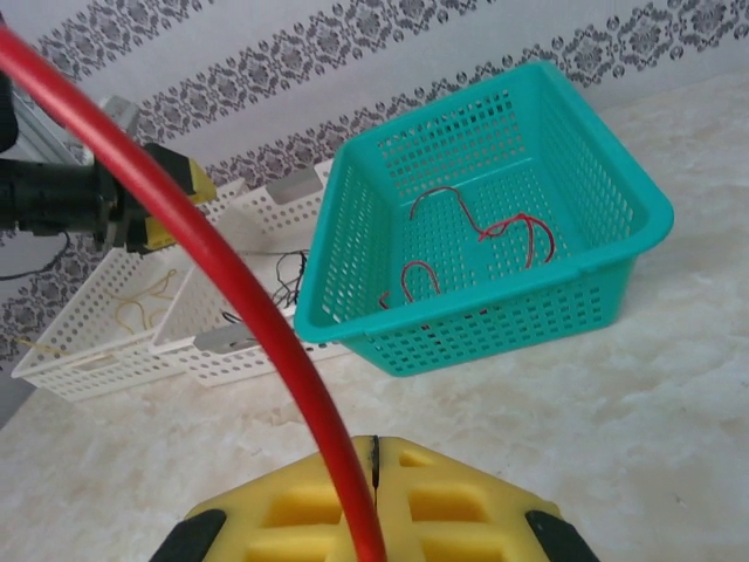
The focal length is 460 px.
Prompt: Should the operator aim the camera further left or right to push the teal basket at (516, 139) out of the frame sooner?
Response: Left.

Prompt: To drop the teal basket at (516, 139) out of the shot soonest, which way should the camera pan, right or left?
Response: Left.

